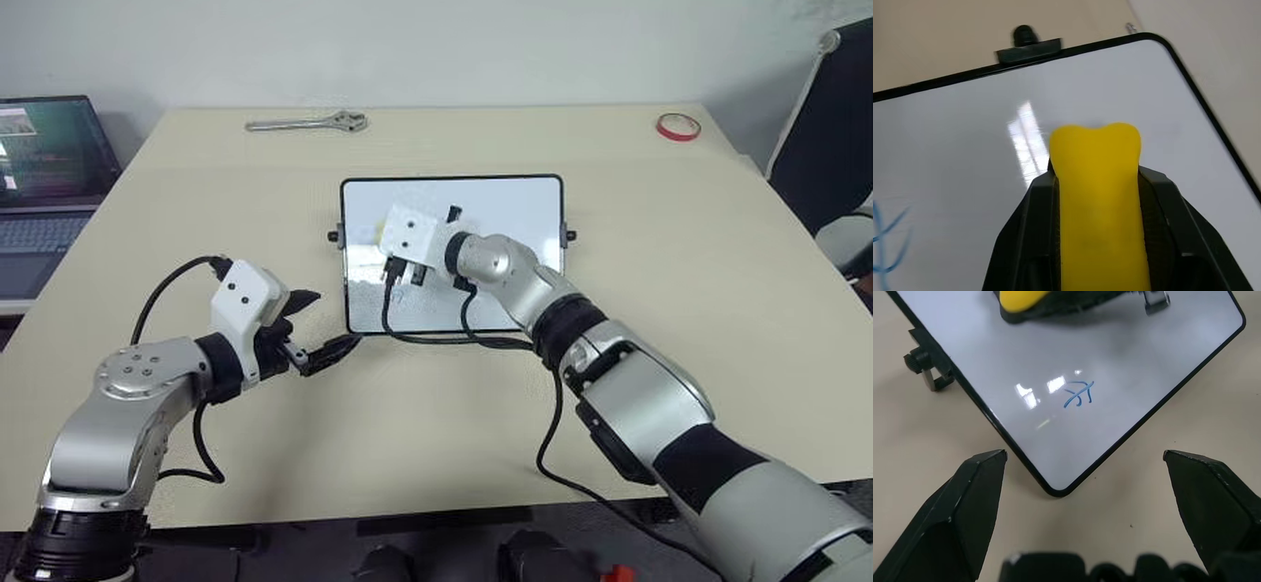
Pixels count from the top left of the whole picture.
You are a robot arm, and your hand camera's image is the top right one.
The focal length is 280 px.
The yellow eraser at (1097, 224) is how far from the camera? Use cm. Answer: 8.3 cm.
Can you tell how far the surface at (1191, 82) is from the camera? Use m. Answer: 0.133 m.
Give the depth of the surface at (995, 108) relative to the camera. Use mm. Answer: 120 mm.
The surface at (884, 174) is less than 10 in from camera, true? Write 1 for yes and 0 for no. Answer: 1
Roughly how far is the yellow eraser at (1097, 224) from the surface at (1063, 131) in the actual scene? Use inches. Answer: 1.4 in.
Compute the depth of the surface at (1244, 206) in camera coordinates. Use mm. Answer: 109 mm.
